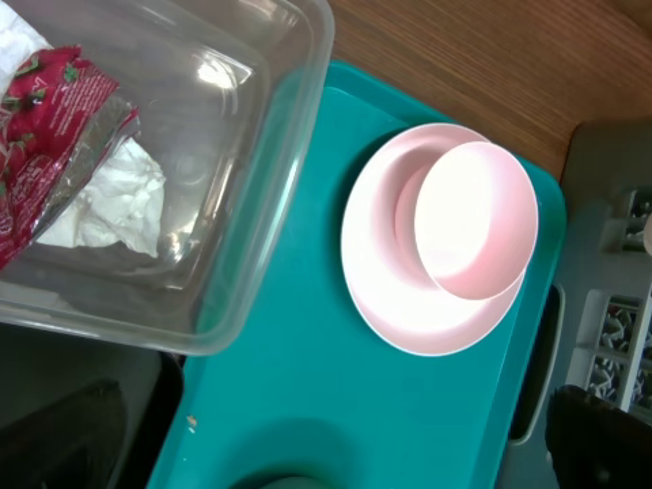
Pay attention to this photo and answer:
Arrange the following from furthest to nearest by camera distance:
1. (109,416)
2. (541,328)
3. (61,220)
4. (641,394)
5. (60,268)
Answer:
(641,394), (541,328), (60,268), (61,220), (109,416)

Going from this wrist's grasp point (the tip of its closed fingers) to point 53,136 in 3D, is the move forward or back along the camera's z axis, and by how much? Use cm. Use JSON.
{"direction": "forward", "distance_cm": 11.4}

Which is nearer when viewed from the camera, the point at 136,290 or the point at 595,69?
the point at 136,290

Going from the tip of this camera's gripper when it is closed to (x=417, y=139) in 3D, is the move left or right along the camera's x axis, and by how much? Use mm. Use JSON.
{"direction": "right", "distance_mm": 69}

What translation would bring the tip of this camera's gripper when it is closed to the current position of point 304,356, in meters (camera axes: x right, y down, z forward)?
(-0.018, 0.051, 0.242)

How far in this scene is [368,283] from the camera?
1.129 ft

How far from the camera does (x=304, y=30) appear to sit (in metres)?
0.219

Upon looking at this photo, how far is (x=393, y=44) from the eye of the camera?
352 mm

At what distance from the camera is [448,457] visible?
397 mm

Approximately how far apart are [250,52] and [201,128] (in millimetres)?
61

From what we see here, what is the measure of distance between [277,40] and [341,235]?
13.7 centimetres

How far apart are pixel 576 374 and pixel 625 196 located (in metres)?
0.162

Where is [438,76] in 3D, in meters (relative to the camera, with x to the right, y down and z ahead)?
(0.095, -0.142, 0.370)

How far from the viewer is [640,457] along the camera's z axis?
2.60 inches

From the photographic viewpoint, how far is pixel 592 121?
1.415ft

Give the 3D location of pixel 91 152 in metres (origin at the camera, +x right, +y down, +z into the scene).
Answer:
(-0.116, -0.046, 0.222)

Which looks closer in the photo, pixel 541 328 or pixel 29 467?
pixel 29 467

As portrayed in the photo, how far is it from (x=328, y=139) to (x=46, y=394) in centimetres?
25.0

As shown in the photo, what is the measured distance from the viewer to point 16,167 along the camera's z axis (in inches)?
7.66

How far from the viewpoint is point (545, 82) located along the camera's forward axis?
417 mm

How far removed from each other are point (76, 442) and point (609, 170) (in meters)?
0.451

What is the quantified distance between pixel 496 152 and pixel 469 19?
0.433 ft

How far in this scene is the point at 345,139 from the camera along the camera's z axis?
1.112 feet

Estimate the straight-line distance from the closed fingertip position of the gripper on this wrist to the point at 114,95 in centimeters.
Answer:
20.7

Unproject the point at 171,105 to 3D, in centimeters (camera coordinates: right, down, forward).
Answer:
(-9.9, -9.0, 28.7)

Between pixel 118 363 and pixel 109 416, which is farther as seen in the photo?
pixel 118 363

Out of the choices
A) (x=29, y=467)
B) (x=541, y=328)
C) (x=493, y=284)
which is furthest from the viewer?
(x=541, y=328)
